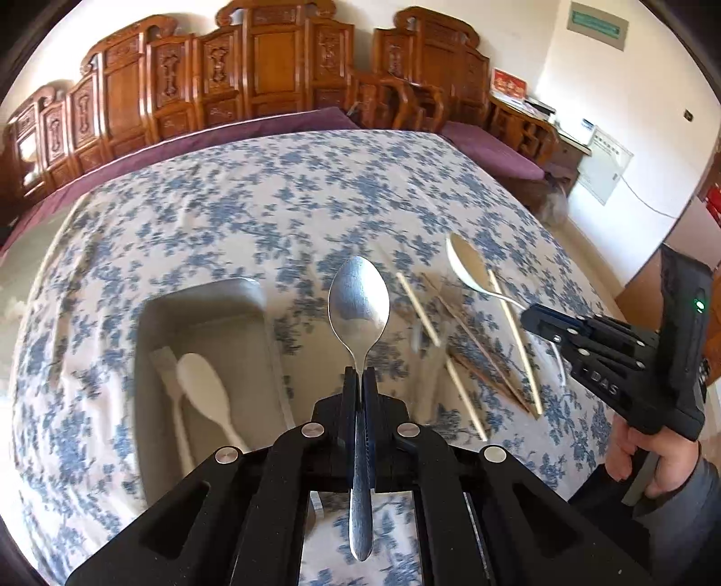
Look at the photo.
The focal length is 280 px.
From where this photo was taken, how far away is point [169, 412]? Report lengths in inches. No need to be exact.
7 inches

Judging from the image, how far is point [380, 364] from point [388, 482]? Report lengths in inches. No need to be exact.
7 inches

Depth reading at point [380, 364]? Report lengths in inches. No need to be exact.
10 inches

